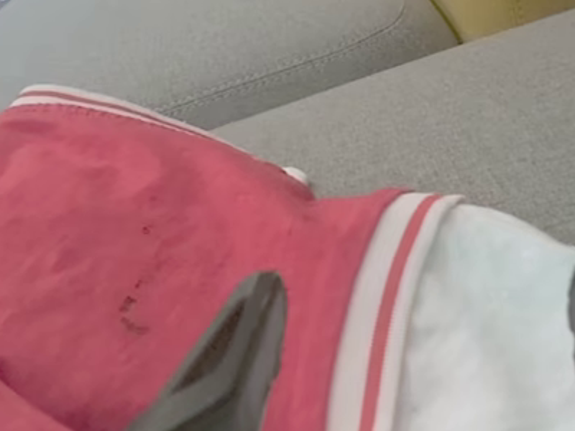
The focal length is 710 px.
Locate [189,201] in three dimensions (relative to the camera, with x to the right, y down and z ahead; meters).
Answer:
(-0.028, -0.004, 0.220)

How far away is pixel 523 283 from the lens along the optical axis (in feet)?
0.574

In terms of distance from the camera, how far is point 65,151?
9.58 inches

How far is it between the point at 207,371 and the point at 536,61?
266 millimetres

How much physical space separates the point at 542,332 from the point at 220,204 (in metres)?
0.101

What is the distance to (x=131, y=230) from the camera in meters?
0.217

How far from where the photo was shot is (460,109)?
0.957 feet

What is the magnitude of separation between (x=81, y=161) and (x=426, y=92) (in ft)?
0.522

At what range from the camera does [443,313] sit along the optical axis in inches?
6.90

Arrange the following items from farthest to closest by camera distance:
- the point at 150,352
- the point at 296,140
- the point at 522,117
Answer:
the point at 296,140 → the point at 522,117 → the point at 150,352

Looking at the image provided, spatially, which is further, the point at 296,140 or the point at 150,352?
the point at 296,140

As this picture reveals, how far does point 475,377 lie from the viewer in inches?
6.35

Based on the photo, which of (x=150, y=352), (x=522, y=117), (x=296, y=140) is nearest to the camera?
(x=150, y=352)

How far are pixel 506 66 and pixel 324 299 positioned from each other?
18.5 centimetres

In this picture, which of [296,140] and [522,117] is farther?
[296,140]

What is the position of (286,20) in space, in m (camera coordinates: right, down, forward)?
(0.001, -0.158, 0.590)

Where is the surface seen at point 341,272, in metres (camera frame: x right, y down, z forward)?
(0.014, 0.015, 0.186)

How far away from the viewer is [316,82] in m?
0.557

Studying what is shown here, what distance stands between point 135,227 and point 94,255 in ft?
0.045

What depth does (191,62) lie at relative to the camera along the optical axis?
0.588m

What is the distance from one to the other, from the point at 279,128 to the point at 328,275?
0.175 metres

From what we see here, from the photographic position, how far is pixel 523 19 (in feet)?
1.624
